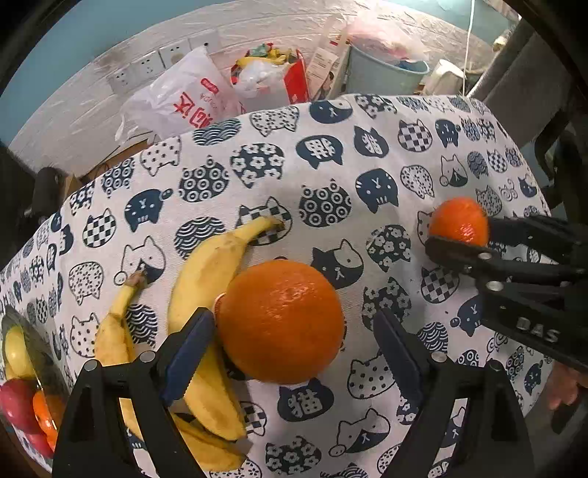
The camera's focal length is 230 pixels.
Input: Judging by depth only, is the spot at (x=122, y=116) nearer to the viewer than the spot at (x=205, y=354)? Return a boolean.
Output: False
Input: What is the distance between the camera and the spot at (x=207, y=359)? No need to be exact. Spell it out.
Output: Eleven centimetres
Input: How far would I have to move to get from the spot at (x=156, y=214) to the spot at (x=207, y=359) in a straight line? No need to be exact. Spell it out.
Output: Twelve centimetres
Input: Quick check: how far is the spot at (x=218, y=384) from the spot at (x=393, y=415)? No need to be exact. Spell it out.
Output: Thirteen centimetres
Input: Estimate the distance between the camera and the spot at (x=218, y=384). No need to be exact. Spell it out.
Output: Eleven centimetres
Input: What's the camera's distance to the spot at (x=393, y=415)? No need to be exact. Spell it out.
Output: Twelve centimetres
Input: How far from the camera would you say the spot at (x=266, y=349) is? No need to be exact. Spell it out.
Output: Nine centimetres
